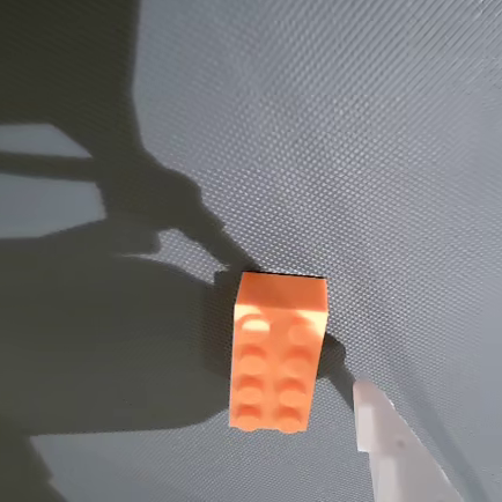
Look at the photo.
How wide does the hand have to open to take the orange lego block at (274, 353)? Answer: 2.0 centimeters wide.
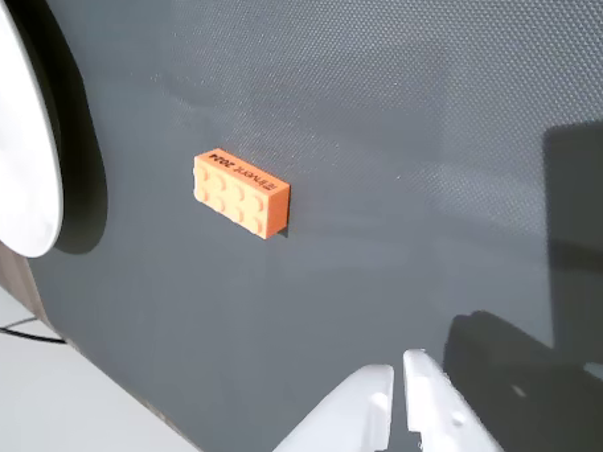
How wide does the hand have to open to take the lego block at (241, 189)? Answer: 2.0 centimeters wide.
